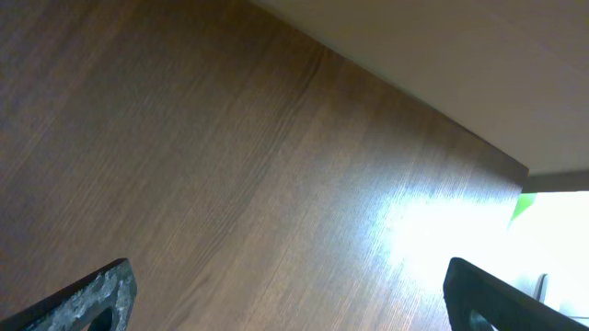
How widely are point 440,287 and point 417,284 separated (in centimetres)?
3.8

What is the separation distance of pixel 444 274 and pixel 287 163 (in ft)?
0.943

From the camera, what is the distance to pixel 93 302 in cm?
7.5

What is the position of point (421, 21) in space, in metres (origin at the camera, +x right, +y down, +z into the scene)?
(0.148, -0.164, 0.339)

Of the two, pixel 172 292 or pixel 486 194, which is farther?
pixel 486 194

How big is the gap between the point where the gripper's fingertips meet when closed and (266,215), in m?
0.322

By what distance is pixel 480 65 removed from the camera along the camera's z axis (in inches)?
13.91

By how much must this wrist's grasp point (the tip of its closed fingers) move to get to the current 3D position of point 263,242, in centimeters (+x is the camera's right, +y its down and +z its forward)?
(-3.8, 7.1, 31.3)

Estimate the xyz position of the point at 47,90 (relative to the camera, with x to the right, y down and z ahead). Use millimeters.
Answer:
(-321, -98, 389)

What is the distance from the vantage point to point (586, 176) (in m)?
0.425

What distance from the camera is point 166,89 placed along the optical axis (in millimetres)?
413

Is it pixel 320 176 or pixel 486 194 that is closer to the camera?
pixel 320 176

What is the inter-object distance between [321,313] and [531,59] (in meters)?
0.393

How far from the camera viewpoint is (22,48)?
1.281 feet

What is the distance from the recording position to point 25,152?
0.375 metres

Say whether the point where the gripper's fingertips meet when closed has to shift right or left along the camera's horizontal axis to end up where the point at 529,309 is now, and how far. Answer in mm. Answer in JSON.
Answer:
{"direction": "right", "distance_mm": 51}

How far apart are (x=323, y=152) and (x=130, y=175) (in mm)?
265

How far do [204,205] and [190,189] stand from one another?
0.095 feet

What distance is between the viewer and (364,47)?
424 millimetres

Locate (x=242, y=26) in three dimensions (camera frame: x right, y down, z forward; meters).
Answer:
(-0.073, -0.206, 0.443)

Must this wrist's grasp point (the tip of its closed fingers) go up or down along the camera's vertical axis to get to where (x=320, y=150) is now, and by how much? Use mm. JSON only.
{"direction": "up", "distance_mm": 56}

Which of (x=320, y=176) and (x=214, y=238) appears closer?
(x=214, y=238)

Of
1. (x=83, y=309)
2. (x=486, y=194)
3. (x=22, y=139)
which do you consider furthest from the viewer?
(x=486, y=194)

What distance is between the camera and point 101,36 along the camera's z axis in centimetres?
40.9

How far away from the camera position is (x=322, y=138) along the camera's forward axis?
44.0 centimetres

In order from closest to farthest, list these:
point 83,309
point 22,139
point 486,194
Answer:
point 83,309
point 22,139
point 486,194

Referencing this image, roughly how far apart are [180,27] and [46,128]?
0.732ft
